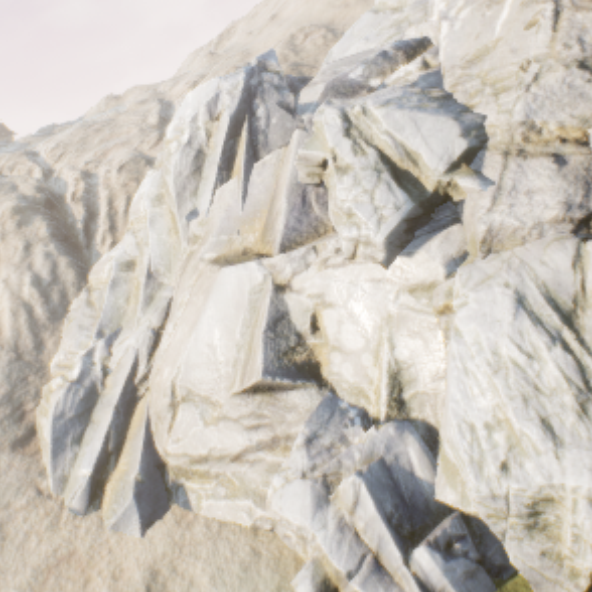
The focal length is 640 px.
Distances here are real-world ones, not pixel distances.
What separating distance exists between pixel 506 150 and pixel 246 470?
1088 centimetres

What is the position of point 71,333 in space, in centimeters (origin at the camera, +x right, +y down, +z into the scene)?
(-916, 131, 2637)

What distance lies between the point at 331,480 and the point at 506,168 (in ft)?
28.7

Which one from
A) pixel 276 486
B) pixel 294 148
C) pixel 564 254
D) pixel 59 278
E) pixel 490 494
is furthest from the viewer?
pixel 59 278

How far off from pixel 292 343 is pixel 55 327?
43.7 ft

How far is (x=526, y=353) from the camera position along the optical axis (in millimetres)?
13927

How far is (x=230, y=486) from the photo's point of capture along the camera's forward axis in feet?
60.6

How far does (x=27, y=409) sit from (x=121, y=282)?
574cm

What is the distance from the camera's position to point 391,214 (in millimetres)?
17574

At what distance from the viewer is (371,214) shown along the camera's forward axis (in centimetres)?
1785

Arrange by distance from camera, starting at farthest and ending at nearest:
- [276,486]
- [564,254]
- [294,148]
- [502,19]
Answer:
[294,148]
[502,19]
[276,486]
[564,254]

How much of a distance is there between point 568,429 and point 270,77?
16159mm

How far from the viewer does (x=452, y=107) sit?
718 inches

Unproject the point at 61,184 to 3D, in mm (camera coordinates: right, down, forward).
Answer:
(-15029, -7282, 39644)

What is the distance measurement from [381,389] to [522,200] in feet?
19.0

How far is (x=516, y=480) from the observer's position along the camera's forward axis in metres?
13.1

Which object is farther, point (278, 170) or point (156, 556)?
point (278, 170)

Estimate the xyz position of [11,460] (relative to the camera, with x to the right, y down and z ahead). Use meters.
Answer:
(-9.49, 5.19, 22.19)

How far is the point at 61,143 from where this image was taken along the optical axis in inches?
1803

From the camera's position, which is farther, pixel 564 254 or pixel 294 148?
pixel 294 148

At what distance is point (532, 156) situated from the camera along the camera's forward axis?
53.7 feet

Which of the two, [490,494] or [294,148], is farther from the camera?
[294,148]

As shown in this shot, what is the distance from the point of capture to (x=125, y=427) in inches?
838
